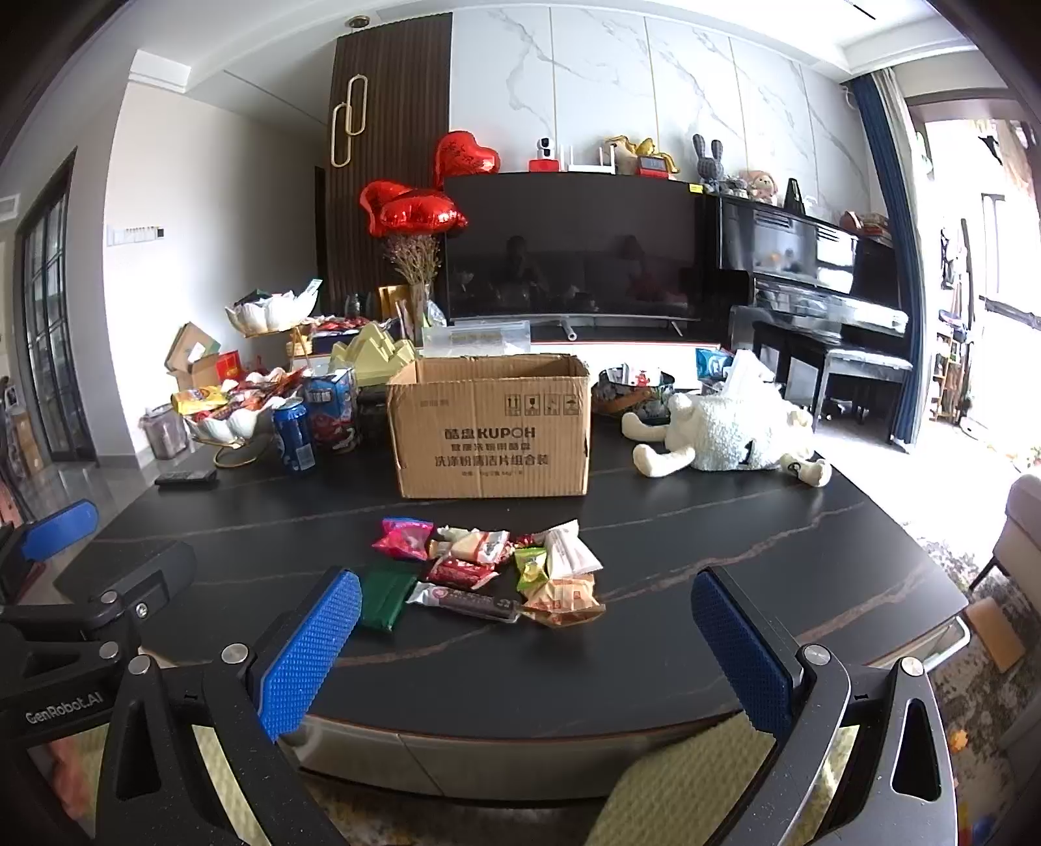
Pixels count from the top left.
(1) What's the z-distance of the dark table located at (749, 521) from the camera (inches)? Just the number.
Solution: 17.2
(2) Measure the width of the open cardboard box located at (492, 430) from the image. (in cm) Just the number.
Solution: 23.5
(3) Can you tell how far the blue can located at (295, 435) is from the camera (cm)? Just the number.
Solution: 53.9
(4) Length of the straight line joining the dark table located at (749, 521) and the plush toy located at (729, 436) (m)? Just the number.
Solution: 0.137
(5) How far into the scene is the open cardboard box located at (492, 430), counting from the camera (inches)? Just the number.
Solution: 17.9
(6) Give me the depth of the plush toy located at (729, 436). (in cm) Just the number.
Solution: 52.2
